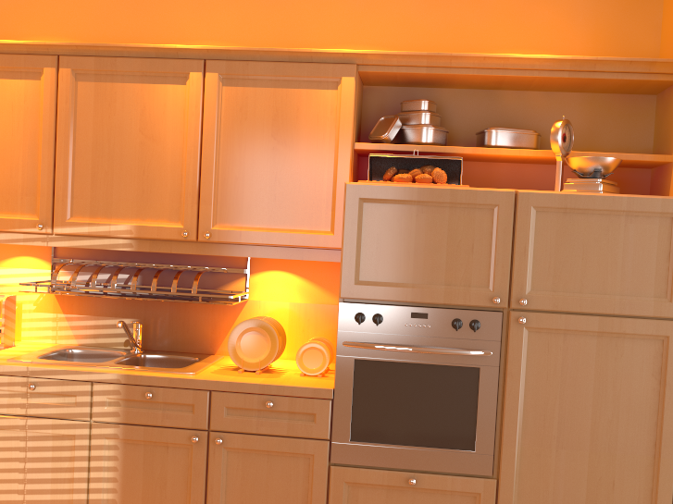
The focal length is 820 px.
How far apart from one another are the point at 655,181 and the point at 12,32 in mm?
2824

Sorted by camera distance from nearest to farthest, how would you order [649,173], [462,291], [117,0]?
1. [462,291]
2. [649,173]
3. [117,0]

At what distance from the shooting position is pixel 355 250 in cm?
291

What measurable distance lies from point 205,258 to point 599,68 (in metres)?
1.78

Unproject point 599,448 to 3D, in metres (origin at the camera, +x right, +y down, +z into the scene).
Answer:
(0.92, 0.68, 2.84)

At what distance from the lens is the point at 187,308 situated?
3594 millimetres

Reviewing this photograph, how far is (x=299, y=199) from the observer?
3213 millimetres

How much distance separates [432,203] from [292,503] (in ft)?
3.93

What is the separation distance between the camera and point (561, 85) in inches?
129

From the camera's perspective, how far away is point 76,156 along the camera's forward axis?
10.8 ft

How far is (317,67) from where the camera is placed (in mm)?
3189

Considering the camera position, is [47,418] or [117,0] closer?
[47,418]

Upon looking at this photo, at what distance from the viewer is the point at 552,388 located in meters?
2.86

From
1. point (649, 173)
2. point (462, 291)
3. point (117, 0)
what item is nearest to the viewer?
point (462, 291)

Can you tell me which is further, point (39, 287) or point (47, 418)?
point (39, 287)

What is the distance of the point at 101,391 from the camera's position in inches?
119

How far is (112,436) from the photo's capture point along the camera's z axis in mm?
3018

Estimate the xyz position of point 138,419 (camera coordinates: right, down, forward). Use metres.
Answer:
(-0.73, 0.62, 3.01)

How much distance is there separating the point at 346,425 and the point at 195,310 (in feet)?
3.28

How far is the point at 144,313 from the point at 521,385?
1.68 metres

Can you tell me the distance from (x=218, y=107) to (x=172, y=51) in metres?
0.29

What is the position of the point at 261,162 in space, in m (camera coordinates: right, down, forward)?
(-0.29, -0.35, 3.23)
